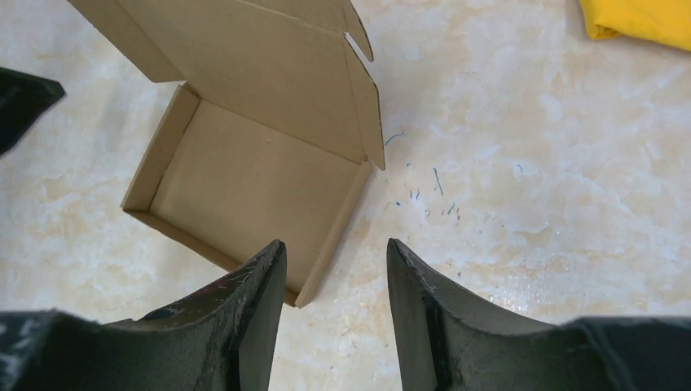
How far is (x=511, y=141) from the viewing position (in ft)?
0.957

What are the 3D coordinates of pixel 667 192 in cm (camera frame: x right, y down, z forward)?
(24.2, -0.4, 26.2)

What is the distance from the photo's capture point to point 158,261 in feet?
1.142

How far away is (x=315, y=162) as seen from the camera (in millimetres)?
326

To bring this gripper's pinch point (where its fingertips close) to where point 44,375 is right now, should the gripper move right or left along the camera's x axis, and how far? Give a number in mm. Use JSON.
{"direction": "left", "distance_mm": 23}

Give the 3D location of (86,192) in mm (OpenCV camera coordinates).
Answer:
(-282, -6, 379)

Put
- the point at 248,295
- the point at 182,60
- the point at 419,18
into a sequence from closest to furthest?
the point at 248,295 → the point at 182,60 → the point at 419,18

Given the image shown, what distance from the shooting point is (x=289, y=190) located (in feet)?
1.075

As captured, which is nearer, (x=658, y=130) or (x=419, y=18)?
(x=658, y=130)

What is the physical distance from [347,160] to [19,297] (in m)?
0.388

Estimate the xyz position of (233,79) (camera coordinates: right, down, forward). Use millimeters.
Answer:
(-89, -94, 279)

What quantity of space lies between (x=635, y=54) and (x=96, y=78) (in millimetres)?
533

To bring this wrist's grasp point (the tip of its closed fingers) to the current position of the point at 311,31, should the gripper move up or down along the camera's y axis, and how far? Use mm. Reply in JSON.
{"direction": "up", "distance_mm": 104}

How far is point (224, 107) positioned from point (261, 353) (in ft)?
0.997

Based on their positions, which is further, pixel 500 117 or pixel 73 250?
pixel 73 250

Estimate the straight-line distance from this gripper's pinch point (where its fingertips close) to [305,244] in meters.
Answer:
0.173

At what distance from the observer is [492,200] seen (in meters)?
0.288

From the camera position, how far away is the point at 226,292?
0.289ft

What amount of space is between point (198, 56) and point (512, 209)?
277mm

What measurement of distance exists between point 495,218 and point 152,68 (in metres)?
0.322

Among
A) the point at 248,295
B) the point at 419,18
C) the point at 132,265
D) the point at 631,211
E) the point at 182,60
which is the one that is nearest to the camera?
the point at 248,295

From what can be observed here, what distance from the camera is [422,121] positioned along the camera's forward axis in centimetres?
31.0

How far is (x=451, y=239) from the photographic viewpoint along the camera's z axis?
0.291m

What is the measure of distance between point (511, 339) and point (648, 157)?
1.030ft

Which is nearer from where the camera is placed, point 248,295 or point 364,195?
point 248,295

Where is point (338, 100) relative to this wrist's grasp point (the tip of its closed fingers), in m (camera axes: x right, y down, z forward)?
(-0.001, -0.083, 0.078)

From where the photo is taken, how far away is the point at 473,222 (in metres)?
0.289
